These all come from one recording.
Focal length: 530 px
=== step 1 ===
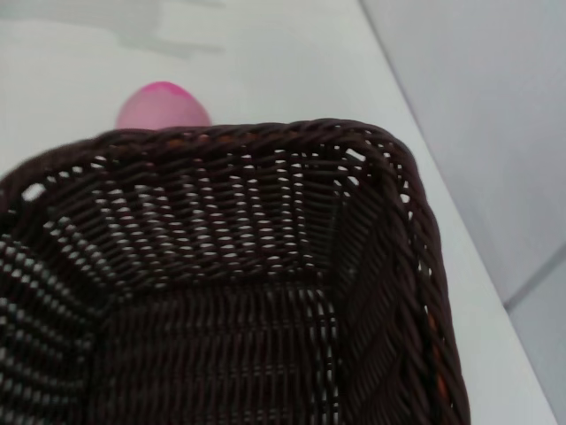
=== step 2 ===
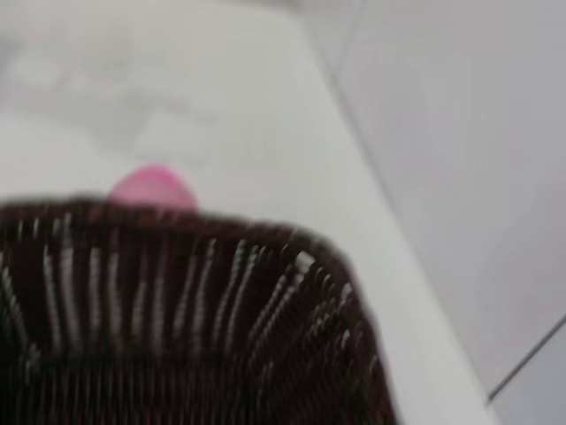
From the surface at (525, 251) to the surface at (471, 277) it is 6 centimeters.
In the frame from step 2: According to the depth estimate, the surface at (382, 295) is 41 centimeters from the camera.
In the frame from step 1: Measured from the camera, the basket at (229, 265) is 37 centimeters away.
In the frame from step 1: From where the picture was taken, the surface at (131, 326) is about 35 centimeters away.
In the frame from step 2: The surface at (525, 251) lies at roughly 34 centimeters from the camera.
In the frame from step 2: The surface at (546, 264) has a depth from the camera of 32 centimeters.
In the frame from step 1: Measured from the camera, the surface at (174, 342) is 34 centimeters away.
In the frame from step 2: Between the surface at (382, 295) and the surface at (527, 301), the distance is 11 centimeters.
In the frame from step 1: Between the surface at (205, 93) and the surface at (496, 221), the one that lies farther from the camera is the surface at (205, 93).
